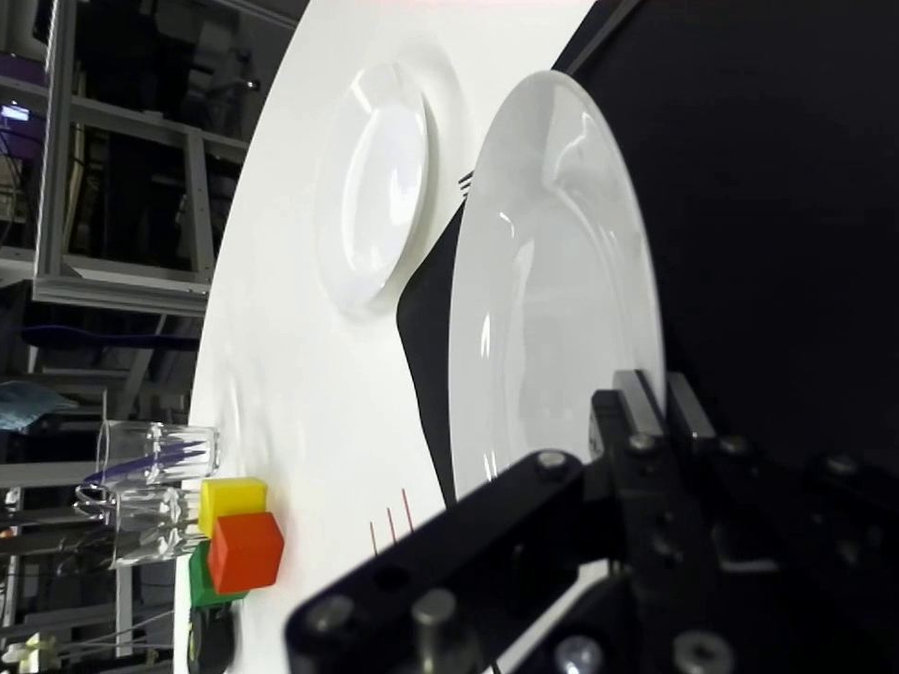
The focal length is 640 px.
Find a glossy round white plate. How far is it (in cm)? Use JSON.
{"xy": [370, 185], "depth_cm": 50.7}
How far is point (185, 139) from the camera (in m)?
2.537
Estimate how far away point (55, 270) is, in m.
1.272
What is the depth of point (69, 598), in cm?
411.1
